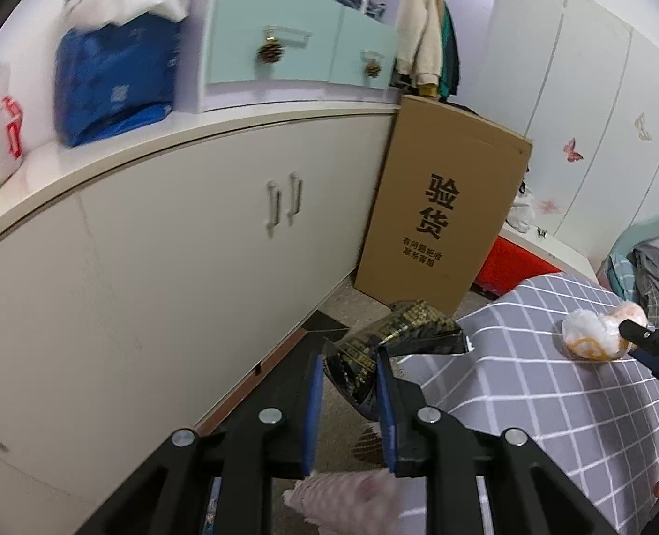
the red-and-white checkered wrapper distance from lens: not in frame
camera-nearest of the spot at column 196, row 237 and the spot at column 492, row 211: the spot at column 196, row 237
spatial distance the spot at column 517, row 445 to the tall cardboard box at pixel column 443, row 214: 36.8 in
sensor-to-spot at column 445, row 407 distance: 6.6 in
